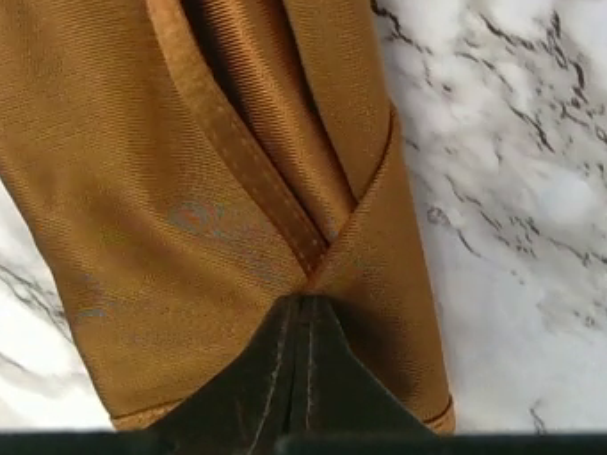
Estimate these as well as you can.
Looking at point x=91, y=285 and point x=64, y=16, the camera sits closer to point x=64, y=16.
Looking through the camera, point x=497, y=429 is about 16 cm away.
The z-distance from the camera to point x=335, y=263 is 13 cm.
Of point x=456, y=112 and point x=77, y=141, the one with the larger depth is point x=77, y=141.
In this image, the depth of point x=98, y=71 is roughly 14 cm.
Straight-line distance, point x=77, y=141 to point x=335, y=263: 6 cm.
